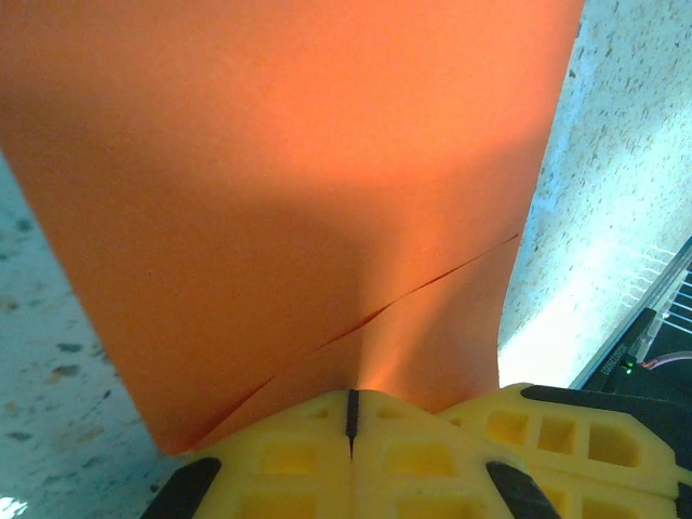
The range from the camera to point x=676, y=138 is 214 millimeters.
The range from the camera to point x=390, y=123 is 68 millimeters.
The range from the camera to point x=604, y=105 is 129 millimeters.
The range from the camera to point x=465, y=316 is 116 millimeters.
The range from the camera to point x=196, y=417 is 66 millimeters.
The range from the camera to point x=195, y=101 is 47 millimeters.
